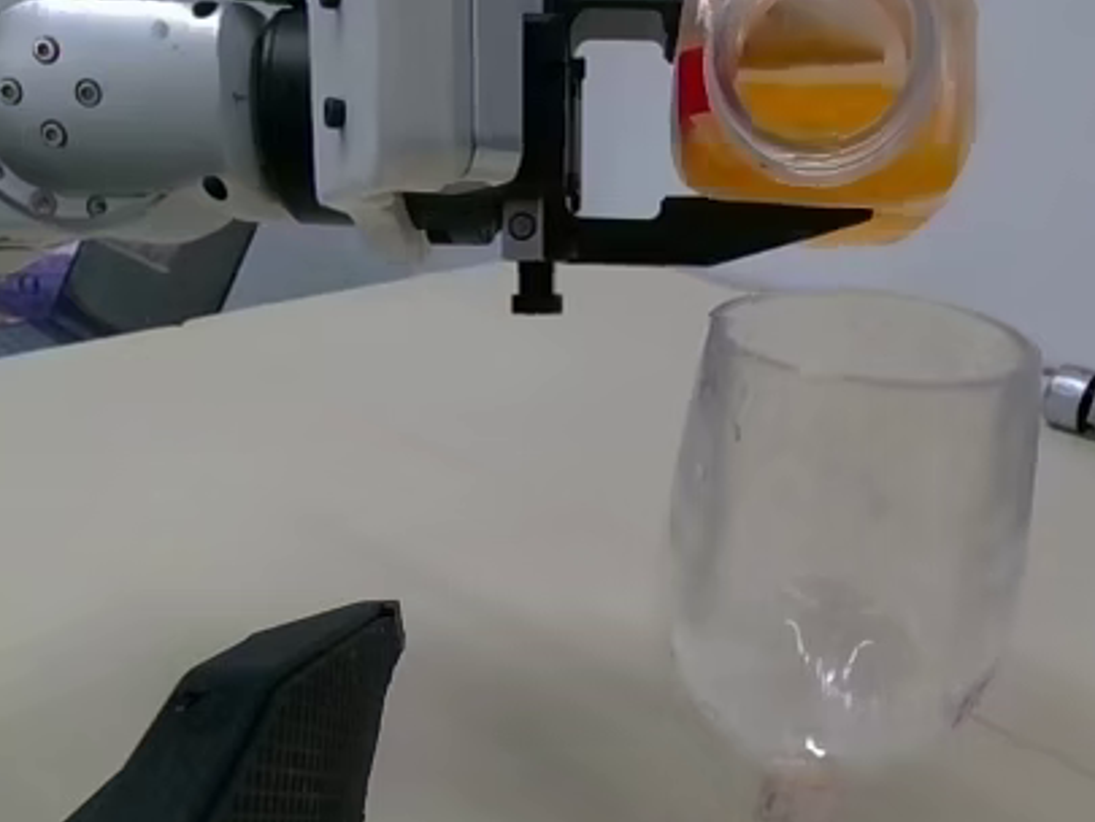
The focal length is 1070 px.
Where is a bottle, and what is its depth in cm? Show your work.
Location: (831, 47)
Endpoints: (677, 86), (974, 86)
Apparent span = 974 − 677 = 297 px
True span ≈ 6.0 cm
Depth = focal length × true span ÷ apparent span = 1070 × 6.0 ÷ 297 = 21.6 cm
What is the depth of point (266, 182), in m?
0.25
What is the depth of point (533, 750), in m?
0.35
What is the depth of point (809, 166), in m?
0.21
